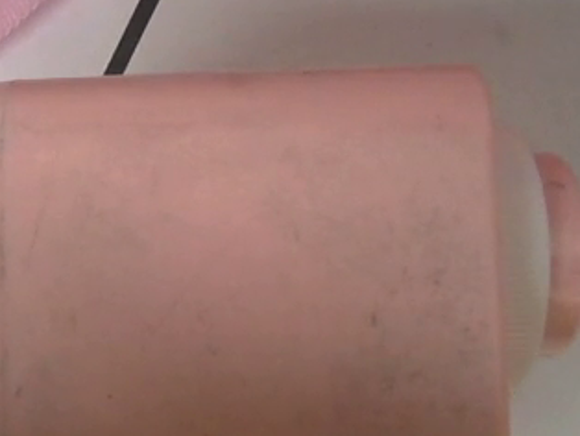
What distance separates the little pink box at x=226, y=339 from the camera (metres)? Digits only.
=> 0.068
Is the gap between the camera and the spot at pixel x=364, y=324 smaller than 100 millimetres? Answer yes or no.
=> Yes
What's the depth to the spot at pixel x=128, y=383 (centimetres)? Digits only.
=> 6.7
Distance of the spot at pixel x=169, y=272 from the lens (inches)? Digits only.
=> 2.7
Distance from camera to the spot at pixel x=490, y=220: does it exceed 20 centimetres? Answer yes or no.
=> No
